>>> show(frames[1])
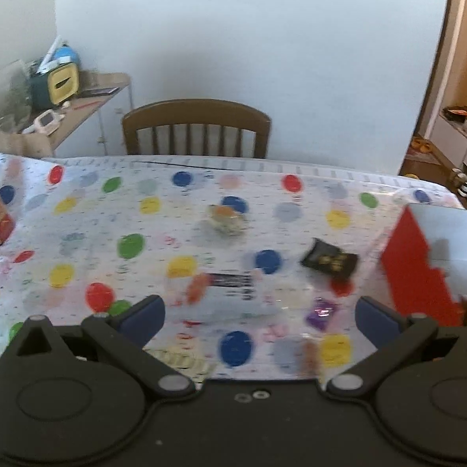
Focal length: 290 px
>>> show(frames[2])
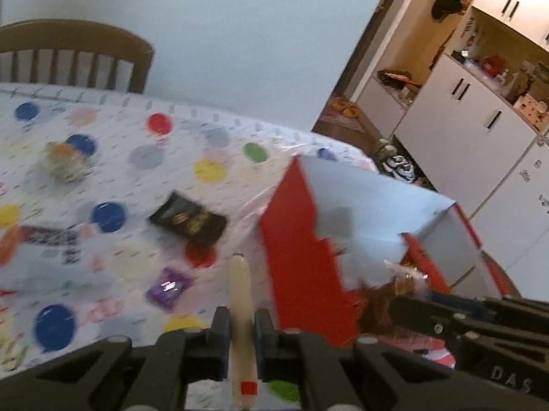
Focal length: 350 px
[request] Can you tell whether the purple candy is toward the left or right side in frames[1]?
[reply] Right.
